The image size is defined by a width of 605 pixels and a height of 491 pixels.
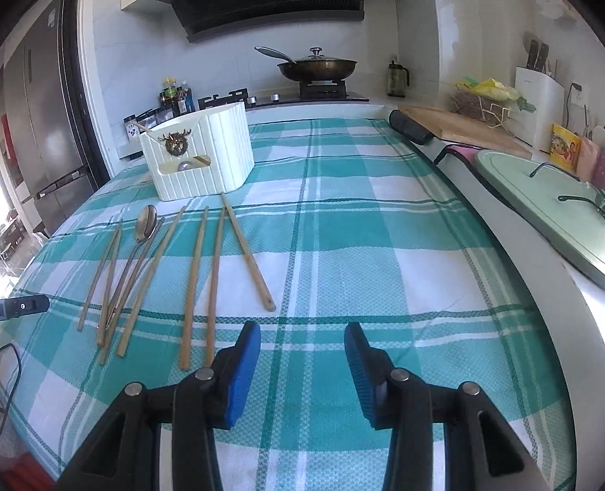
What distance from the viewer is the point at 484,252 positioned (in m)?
0.208

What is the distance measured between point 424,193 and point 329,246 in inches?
6.98

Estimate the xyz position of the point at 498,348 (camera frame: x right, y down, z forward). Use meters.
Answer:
(0.148, 0.074, 0.129)

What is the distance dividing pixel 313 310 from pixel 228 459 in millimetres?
126

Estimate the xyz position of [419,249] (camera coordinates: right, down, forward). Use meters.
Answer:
(0.116, 0.003, 0.226)

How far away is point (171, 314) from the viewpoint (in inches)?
7.44

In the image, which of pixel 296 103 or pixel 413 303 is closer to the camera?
pixel 413 303

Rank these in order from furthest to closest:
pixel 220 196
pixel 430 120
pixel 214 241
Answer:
pixel 430 120 > pixel 220 196 > pixel 214 241

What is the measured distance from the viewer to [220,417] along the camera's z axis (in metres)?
0.058

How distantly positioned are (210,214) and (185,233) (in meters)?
0.045

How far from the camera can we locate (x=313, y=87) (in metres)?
0.833

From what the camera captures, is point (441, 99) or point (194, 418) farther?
point (441, 99)

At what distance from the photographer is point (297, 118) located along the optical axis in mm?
707

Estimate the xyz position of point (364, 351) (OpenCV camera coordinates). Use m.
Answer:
(0.024, 0.041, 0.088)

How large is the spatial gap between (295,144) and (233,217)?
307 millimetres

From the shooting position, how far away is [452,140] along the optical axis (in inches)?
12.52

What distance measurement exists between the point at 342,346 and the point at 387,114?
705 mm

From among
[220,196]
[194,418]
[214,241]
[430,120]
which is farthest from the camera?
[430,120]

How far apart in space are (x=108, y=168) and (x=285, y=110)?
2.447 ft

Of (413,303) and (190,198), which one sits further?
(190,198)

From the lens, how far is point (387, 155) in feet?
1.424

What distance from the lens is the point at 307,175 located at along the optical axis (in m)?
0.379

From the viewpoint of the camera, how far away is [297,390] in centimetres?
13.6
